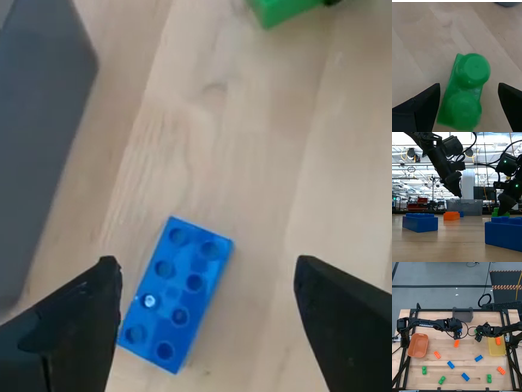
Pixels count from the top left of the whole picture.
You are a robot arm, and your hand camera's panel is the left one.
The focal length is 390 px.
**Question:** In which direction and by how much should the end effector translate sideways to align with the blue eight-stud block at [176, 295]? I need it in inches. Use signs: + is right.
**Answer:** -0.4

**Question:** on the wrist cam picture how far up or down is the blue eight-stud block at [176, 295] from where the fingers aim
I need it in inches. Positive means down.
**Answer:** 1.4

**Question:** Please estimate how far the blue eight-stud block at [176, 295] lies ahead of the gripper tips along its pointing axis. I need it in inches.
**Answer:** 2.0

